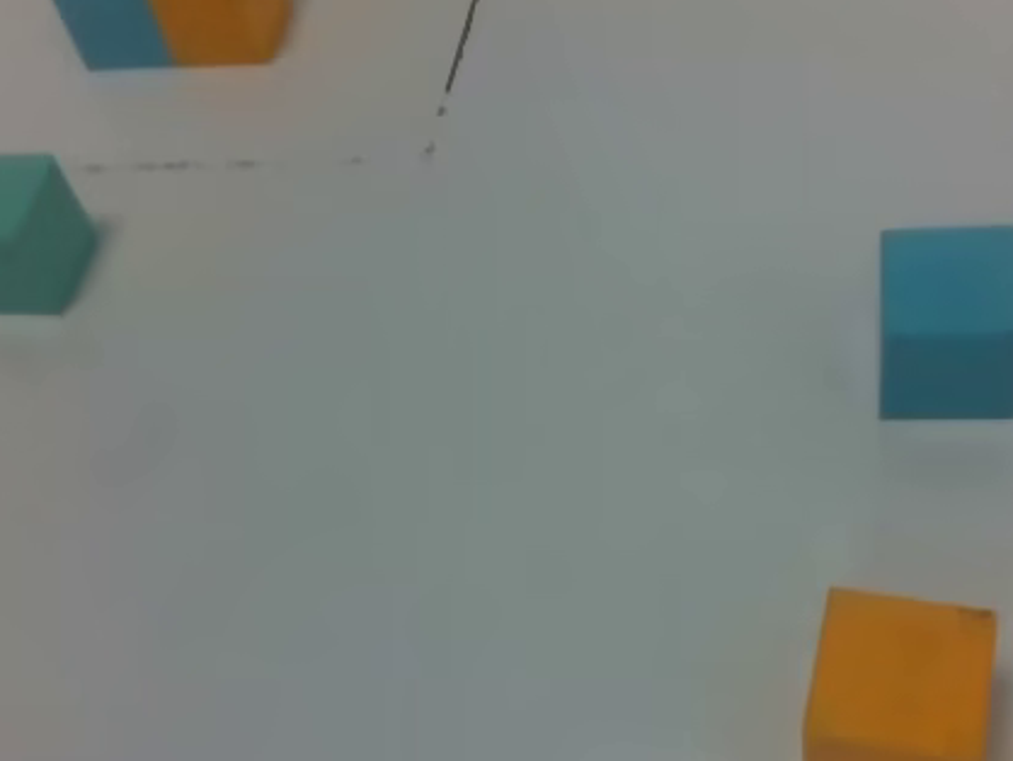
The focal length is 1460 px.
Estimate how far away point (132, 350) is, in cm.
51.9
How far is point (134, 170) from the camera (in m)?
0.582
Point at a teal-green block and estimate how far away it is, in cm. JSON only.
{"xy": [6, 233], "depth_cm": 50.4}
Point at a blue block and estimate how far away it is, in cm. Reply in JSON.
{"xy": [956, 323], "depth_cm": 40.6}
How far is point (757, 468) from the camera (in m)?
0.439
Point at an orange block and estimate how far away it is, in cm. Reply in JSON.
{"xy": [902, 706], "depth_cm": 34.4}
